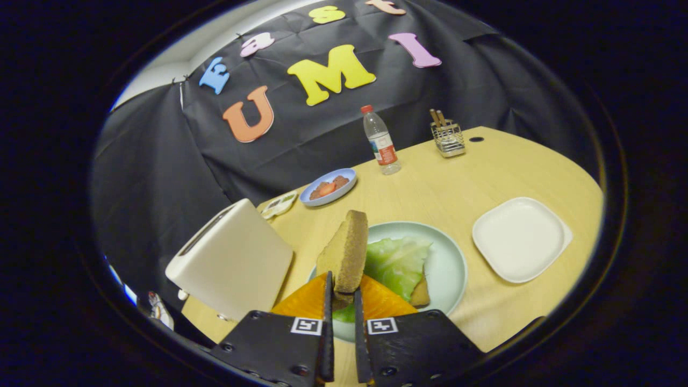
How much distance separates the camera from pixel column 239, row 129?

0.739 metres.

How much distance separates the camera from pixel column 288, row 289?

0.247 metres.

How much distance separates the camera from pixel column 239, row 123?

0.722 metres.

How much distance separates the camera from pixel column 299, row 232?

0.421 metres.

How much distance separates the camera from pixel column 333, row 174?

0.653 metres.

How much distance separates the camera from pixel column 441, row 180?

0.366 metres.

